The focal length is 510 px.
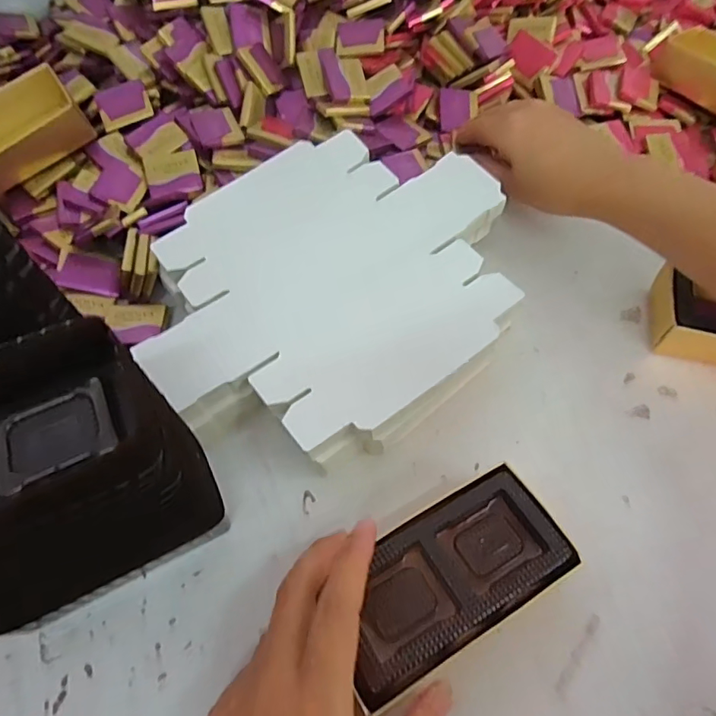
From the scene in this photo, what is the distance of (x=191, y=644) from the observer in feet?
0.806

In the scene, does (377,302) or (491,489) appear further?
(377,302)

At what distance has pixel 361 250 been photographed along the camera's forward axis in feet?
1.060

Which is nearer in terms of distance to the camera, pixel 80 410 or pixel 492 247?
pixel 80 410

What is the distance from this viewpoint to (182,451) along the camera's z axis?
0.239 m

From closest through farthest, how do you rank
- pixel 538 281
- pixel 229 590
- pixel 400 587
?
pixel 400 587, pixel 229 590, pixel 538 281

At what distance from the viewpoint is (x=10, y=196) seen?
373 mm

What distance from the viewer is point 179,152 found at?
15.07 inches

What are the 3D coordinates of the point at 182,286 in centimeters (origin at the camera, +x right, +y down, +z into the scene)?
(-10.7, -4.4, 31.0)

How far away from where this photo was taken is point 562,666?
0.240m

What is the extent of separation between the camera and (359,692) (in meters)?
0.207

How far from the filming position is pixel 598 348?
1.084 ft

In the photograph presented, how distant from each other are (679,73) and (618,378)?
287 mm

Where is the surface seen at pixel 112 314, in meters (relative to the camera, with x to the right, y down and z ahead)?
(-0.159, -0.028, 0.332)

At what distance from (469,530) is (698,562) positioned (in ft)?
0.400

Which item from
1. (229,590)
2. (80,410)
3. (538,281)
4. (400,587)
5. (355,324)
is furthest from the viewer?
(538,281)

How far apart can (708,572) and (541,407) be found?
0.114 metres

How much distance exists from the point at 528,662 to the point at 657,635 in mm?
64

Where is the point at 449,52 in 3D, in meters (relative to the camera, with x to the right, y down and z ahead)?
(0.075, -0.252, 0.422)

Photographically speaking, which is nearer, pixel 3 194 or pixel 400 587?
pixel 400 587

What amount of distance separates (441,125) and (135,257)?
0.854 ft

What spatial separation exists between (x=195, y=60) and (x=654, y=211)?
1.156ft

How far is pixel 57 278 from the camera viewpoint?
339 millimetres
